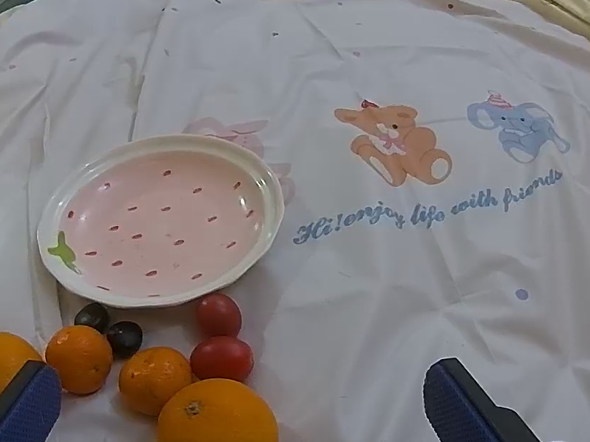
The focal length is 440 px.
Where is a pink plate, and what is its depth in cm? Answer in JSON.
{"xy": [163, 219], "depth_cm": 37.3}
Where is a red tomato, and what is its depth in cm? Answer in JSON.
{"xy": [219, 357], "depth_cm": 25.5}
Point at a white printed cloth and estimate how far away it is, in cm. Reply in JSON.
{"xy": [505, 199], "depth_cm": 33.9}
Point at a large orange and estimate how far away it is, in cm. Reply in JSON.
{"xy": [215, 429], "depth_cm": 19.5}
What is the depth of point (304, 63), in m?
0.536
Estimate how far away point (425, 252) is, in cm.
31.9
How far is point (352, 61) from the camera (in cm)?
53.0
